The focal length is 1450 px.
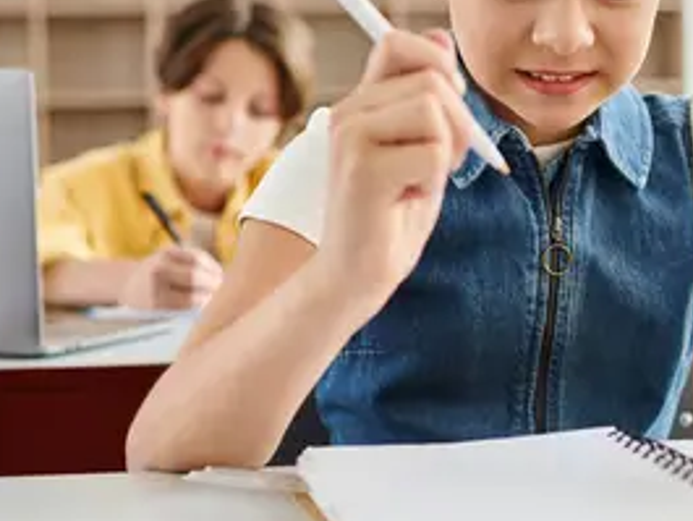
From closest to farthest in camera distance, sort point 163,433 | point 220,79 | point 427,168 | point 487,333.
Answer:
point 427,168, point 163,433, point 487,333, point 220,79

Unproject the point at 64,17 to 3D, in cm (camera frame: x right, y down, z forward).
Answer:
(-115, -99, 586)

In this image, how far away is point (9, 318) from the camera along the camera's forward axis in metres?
1.67

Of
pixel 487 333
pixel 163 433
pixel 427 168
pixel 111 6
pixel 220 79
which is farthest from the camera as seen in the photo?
pixel 111 6

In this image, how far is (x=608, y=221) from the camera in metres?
1.19

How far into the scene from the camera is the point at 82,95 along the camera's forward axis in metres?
5.75

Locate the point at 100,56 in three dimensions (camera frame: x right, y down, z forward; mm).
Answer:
(-1003, -833, 5884)

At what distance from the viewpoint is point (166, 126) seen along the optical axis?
2824 millimetres

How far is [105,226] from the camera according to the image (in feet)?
8.76

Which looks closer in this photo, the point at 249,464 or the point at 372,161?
the point at 372,161

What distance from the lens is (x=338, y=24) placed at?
19.4 feet

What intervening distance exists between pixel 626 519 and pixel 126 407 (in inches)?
40.5

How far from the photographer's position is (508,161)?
1.18m

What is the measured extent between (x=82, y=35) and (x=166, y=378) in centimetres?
506

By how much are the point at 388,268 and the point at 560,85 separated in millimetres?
302

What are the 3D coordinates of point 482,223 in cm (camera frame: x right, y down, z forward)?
(11, -3, 117)

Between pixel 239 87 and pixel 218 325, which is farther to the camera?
pixel 239 87

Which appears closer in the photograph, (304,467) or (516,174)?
(304,467)

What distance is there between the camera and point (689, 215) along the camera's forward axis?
1.21 metres

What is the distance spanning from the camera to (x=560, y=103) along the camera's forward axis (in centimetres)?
110

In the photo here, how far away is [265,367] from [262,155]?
186 cm

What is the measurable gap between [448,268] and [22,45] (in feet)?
16.3

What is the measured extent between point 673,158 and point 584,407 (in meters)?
0.23
